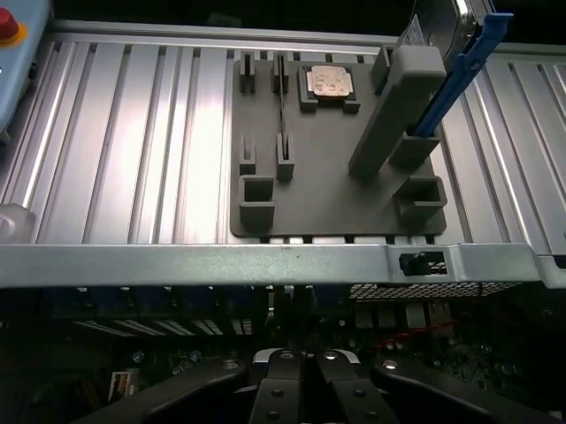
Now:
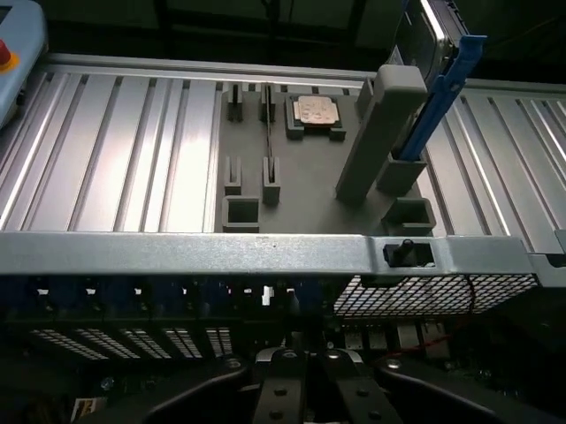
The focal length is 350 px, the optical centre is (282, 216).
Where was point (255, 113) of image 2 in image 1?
[267, 84]
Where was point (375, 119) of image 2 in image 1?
[392, 102]
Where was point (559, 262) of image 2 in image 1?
[564, 263]
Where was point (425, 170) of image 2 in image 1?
[439, 143]
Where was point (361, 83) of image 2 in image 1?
[376, 49]
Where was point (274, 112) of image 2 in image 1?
[287, 84]
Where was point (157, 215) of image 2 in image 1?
[174, 194]
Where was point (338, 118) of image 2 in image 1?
[352, 90]
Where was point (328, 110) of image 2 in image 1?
[342, 81]
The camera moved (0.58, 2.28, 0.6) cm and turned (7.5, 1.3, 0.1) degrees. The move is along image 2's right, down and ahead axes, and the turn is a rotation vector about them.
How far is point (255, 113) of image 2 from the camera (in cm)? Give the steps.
In image 1: (267, 84)
Lens distortion: small
Without the rotation = (267, 84) rotated by (-7.5, -1.3, -0.1) degrees = (260, 134)
Parallax in y = 134 - 113 = 21 px
Pixels from centre = 134 - 216 = -82 px
Depth = (focal length * move down - pixels from centre * move ahead) / parallax = (350 * 2.28 - (-82) * 0.6) / 21 = (798 - (-49.2)) / 21 = 847.2 / 21 = 40.3 cm
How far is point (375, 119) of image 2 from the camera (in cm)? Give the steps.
In image 1: (392, 102)
Lens distortion: small
Without the rotation = (392, 102) rotated by (-7.5, -1.3, -0.1) degrees = (380, 151)
Parallax in y = 151 - 119 = 32 px
Pixels from centre = 151 - 216 = -65 px
Depth = (focal length * move down - pixels from centre * move ahead) / parallax = (350 * 2.28 - (-65) * 0.6) / 32 = (798 - (-39)) / 32 = 837 / 32 = 26.2 cm
